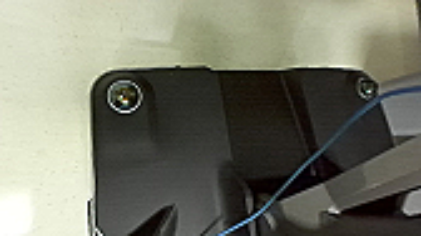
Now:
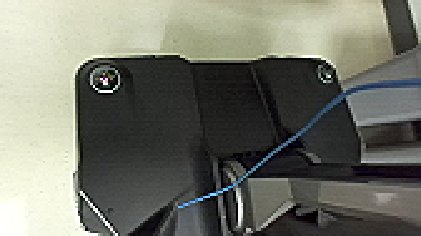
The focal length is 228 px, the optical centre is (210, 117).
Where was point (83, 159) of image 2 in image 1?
[99, 189]
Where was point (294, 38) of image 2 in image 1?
[320, 38]
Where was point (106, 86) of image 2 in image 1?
[125, 104]
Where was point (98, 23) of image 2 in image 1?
[111, 19]
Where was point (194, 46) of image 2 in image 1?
[213, 45]
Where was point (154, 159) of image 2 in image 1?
[178, 189]
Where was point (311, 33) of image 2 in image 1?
[338, 32]
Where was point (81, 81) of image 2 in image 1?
[97, 97]
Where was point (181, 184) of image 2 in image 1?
[209, 219]
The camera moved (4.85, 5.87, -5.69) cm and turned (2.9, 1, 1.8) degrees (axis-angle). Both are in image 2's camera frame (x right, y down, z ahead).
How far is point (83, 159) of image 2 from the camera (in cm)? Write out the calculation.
Match in image 1: (99, 189)
Lens distortion: small
With the camera's turn undone = (99, 189) rotated by (-2.9, -1, -1.8) degrees = (95, 206)
Disparity in y = 206 − 159 = 47 px
Pixels from centre = 206 − 117 = 89 px
Depth = (focal length × move down − pixels from centre × move ahead) / disparity = (228 × 5.87 − 89 × (-5.69)) / 47 = (1338.36 − (-506.41)) / 47 = 1844.77 / 47 = 39.3 cm
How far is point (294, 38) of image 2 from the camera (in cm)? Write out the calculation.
Match in image 1: (320, 38)
Lens distortion: small
With the camera's turn undone = (320, 38) rotated by (-2.9, -1, -1.8) degrees = (311, 48)
Disparity in x = 311 − 294 = 17 px
Pixels from centre = 311 − 210 = 101 px
Depth = (focal length × move right − pixels from centre × move ahead) / disparity = (228 × 4.85 − 101 × (-5.69)) / 17 = (1105.8 − (-574.69)) / 17 = 1680.49 / 17 = 98.9 cm
